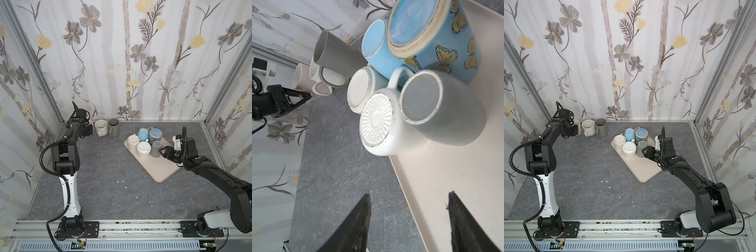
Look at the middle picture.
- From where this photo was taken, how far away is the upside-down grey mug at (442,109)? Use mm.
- 114 mm.
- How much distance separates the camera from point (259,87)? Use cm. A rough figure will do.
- 42 cm.
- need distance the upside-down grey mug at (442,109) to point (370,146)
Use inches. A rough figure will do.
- 5 in.
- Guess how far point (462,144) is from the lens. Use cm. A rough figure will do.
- 17 cm.
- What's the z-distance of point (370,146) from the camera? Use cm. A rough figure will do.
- 20 cm.
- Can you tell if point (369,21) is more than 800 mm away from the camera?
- No.
